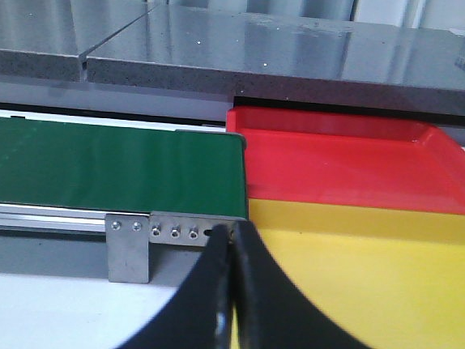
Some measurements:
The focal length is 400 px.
[INFO] EE vertical move in image to aim at the yellow tray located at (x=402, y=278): down
[INFO] end effector to the yellow tray axial: 19.9 centimetres
[INFO] lateral correction for the yellow tray: right 15.0 centimetres
